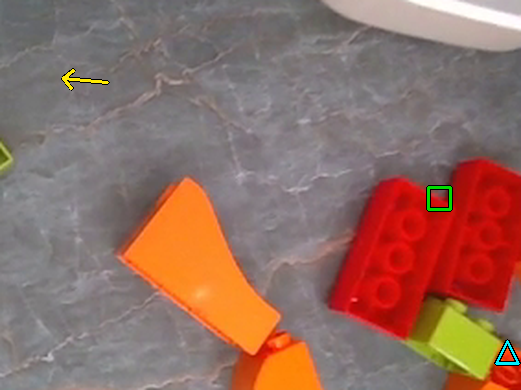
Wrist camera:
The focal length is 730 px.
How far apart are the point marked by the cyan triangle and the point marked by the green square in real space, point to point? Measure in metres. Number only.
0.084
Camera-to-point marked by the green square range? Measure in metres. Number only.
0.319
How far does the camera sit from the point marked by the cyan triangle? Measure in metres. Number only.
0.339
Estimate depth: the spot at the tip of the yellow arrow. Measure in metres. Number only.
0.295
